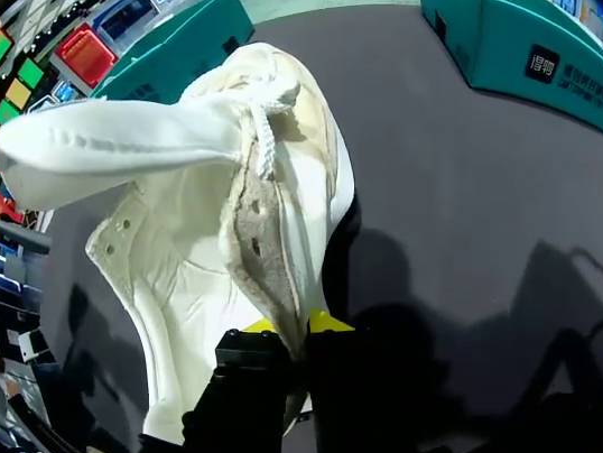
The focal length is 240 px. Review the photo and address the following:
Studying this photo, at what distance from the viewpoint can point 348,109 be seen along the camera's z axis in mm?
250

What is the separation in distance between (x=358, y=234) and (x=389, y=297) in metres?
0.059

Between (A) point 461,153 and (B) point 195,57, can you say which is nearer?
(A) point 461,153

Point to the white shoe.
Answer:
(226, 211)

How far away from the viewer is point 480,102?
20.3 centimetres

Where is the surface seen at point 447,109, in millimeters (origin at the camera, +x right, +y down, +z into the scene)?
(171, -135, 214)

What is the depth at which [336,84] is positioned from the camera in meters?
0.270

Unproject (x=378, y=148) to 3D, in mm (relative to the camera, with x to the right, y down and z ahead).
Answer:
(77, -78, 221)

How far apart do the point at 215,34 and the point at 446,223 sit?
1.527 feet

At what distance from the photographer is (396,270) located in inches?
7.05

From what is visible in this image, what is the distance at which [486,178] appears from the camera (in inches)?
6.95

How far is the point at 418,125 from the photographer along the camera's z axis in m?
0.217

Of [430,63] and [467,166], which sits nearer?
[467,166]

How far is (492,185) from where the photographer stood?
17.3 cm

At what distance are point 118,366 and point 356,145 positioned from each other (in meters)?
0.428

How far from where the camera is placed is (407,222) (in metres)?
0.189

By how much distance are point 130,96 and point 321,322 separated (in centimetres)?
47.9

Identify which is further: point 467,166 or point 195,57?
point 195,57
